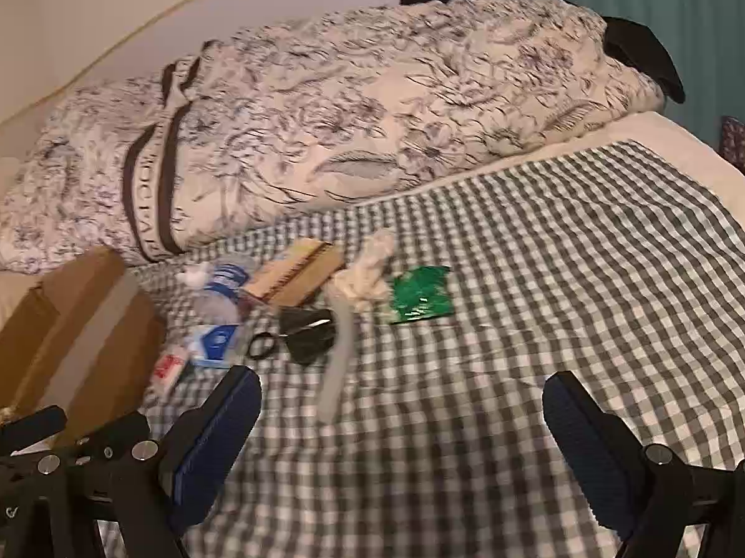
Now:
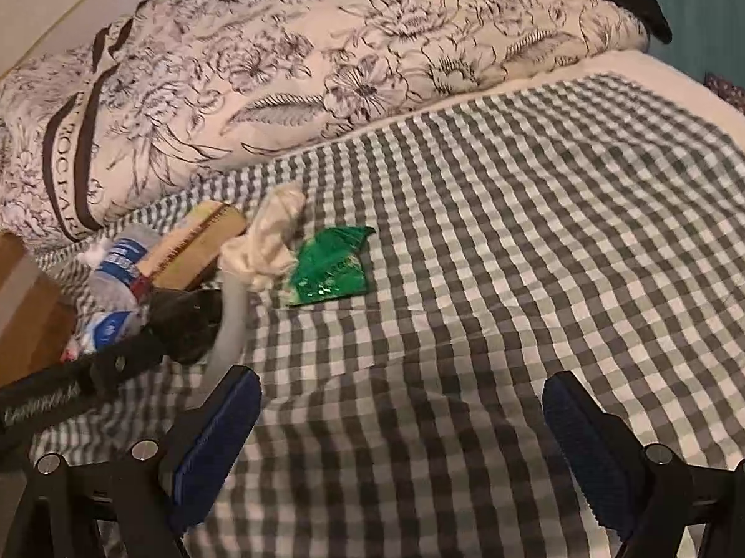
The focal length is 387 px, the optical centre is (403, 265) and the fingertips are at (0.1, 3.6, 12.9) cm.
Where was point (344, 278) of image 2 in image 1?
[435, 304]
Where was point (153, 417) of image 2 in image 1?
[273, 407]
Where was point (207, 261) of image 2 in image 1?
[312, 287]
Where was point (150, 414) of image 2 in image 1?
[269, 405]
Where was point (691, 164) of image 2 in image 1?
[685, 220]
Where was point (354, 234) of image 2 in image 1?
[438, 272]
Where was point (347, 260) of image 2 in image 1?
[436, 291]
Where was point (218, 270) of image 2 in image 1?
[321, 295]
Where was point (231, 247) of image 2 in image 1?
[340, 277]
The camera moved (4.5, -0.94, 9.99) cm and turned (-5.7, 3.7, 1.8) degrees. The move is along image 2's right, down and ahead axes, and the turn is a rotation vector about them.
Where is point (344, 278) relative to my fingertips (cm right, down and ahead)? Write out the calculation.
Match in image 1: (435, 304)
Lens distortion: small
Corrected for the turn = (435, 304) rotated by (5.7, -3.7, -1.8) degrees = (410, 265)
Disparity in x = 410 - 344 = 66 px
Pixels from centre = 410 - 403 = 7 px
Depth = (focal length · move right - pixels from centre · move ahead) / disparity = (387 · 4.5 - 7 · 9.99) / 66 = (1741.5 - 69.93) / 66 = 1671.57 / 66 = 25.3 cm
Right of the camera = (x - centre x) · depth / focal length = (344 - 403) · 25.3 / 387 = -3.9 cm
Down from the camera = (y - centre y) · depth / focal length = (278 - 265) · 25.3 / 387 = 0.8 cm
From the fingertips = (right, down, depth) - fingertips = (-3.9, 0.8, 25.3) - (0.1, 3.6, 12.9) = (-4.0, -2.8, 12.4) cm
Would the fingertips close on that exact spot? no
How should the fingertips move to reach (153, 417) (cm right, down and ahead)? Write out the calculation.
Match in image 1: (273, 407)
Lens distortion: too large to triangulate
Estimated depth ≈ 21.4 cm
Right of the camera ≈ -17.6 cm
Down from the camera ≈ 10.7 cm
From the fingertips = (right, down, depth) - fingertips = (-17.6, 10.7, 21.4) - (0.1, 3.6, 12.9) = (-17.7, 7.1, 8.5) cm
Would the fingertips close on that exact spot? no
